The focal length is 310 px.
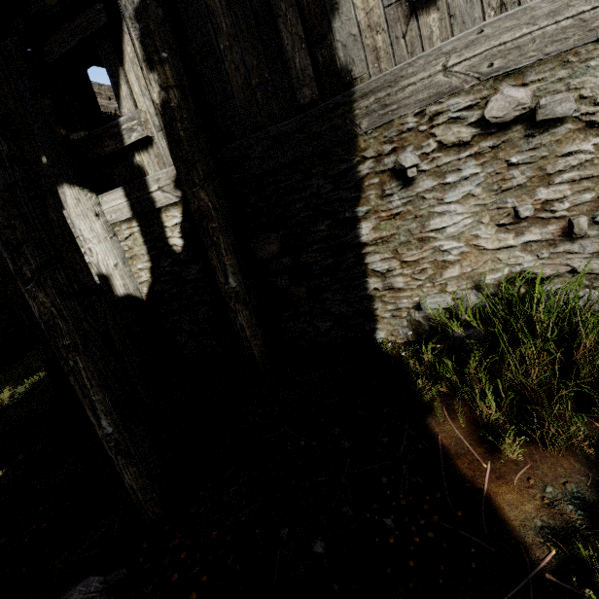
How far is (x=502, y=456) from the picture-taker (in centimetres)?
222

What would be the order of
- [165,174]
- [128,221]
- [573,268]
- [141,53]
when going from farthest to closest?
[128,221], [165,174], [141,53], [573,268]

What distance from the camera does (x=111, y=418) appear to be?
2447 millimetres

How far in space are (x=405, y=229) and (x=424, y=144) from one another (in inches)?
33.0

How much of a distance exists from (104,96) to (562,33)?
358 inches

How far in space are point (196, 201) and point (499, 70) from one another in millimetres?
3214

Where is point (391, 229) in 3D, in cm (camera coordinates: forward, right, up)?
(344, 102, 77)

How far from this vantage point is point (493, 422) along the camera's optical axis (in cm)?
232

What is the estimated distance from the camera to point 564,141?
8.82 feet

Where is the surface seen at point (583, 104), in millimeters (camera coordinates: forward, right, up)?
(2571, 2361, 1619)

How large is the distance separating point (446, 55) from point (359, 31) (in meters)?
0.84

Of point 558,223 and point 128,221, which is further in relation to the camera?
point 128,221

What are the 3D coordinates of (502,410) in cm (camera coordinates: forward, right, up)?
(254, 166, -91)

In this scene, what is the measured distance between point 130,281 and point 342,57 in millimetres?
4102

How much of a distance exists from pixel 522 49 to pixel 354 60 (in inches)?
54.8

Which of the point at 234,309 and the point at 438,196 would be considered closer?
the point at 438,196

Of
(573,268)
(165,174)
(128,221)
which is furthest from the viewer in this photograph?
(128,221)

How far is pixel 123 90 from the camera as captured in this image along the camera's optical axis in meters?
3.88

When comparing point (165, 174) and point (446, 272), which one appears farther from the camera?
point (165, 174)

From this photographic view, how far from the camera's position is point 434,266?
11.2 ft

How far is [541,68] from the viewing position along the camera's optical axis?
8.50 feet

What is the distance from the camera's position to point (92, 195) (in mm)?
4496

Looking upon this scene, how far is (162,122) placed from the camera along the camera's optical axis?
3.55 metres
